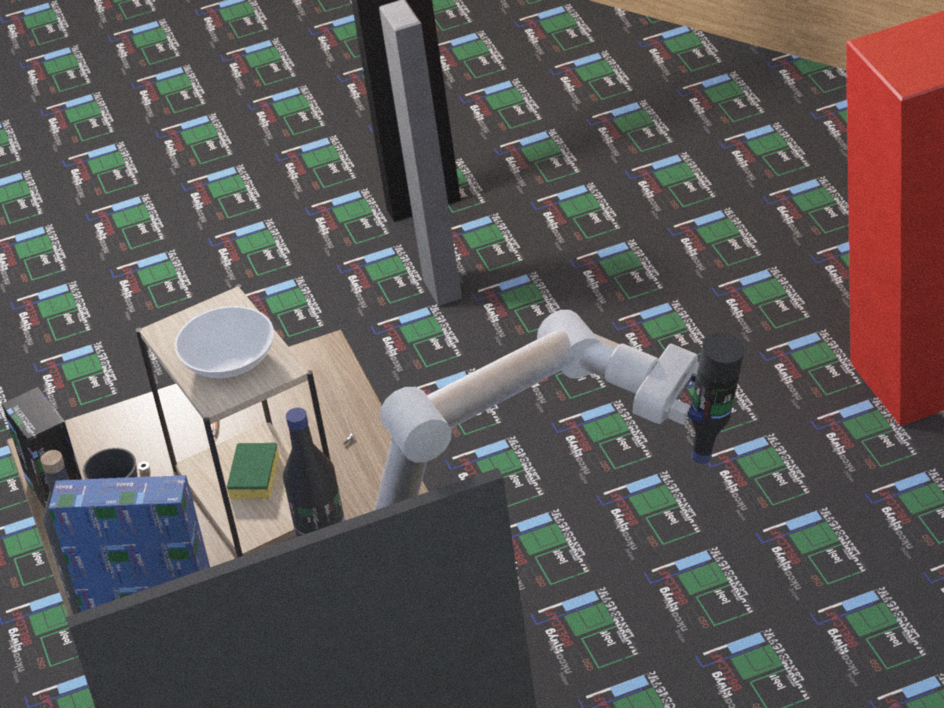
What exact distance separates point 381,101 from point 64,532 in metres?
2.209

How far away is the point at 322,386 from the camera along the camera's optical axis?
399.5 centimetres

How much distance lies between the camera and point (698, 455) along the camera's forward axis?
3657mm

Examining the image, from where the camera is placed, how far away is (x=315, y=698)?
3382 mm

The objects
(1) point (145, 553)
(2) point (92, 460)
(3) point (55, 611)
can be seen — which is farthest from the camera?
(3) point (55, 611)

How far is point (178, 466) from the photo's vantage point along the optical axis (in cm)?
387.1

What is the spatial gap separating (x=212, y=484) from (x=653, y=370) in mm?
727

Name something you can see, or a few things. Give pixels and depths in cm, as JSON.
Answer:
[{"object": "bottle", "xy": [715, 390], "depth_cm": 353.3}]

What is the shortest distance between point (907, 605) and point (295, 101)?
221.4 cm

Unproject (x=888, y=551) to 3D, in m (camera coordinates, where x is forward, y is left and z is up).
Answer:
(4.758, -0.801, -0.380)

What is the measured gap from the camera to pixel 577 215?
18.512 feet

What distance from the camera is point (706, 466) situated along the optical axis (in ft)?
16.366

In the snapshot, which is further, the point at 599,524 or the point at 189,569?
the point at 599,524

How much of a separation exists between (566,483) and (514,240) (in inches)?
31.60

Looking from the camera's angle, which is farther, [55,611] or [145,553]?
[55,611]

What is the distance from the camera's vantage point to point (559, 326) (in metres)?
3.640

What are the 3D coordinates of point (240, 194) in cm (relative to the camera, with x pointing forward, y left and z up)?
(584.5, 54.7, 37.6)

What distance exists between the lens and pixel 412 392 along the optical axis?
335.0 centimetres
